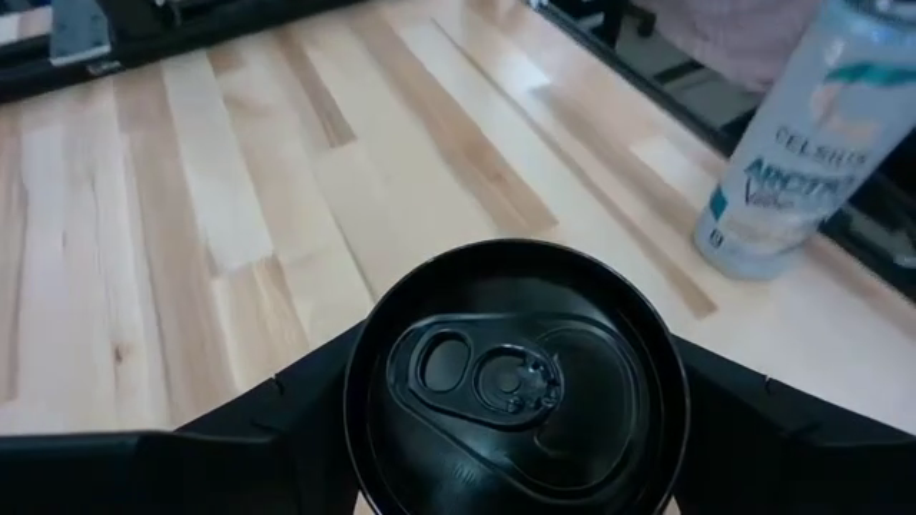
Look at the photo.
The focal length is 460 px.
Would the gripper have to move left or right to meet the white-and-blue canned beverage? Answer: Right
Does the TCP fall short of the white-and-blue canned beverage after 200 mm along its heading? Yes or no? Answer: No
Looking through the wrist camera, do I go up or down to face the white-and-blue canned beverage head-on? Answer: Up
